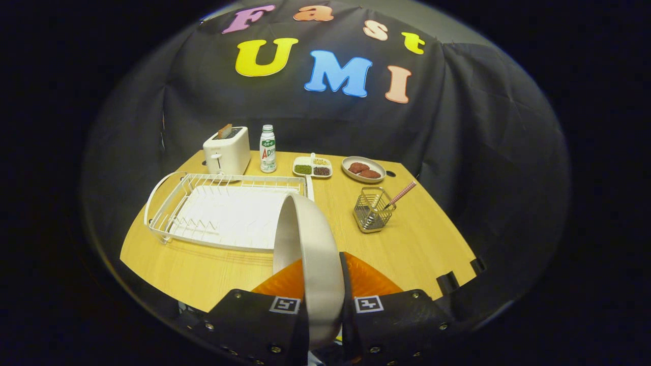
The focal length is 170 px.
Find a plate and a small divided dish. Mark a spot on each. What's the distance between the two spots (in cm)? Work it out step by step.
Plate: pixel (353, 159), depth ≈ 74.5 cm
Small divided dish: pixel (311, 165), depth ≈ 66.3 cm
Difference in the image plane ≈ 19.1 cm
Depth difference = 74.5 − 66.3 = 8.2 cm
Distance = √(difference in the image plane² + depth difference²) = √(19.1² + 8.2²) = 20.8 cm
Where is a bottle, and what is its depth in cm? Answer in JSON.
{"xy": [267, 139], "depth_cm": 52.0}
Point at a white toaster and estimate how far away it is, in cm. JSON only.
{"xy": [227, 150], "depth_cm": 43.5}
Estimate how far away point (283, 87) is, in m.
0.653
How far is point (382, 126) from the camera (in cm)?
91.1
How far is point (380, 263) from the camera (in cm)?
33.3
